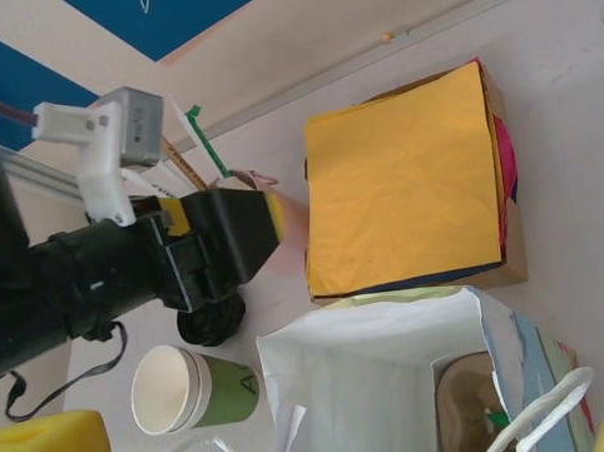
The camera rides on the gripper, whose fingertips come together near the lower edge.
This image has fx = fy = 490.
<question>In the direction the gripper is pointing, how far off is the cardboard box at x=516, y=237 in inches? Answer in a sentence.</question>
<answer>It's 12.9 inches.</answer>
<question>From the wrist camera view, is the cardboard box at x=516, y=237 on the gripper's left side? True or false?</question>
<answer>false</answer>
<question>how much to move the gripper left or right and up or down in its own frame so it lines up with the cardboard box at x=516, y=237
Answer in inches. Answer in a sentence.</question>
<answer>Move the gripper 5.8 inches right and 4.1 inches down.</answer>
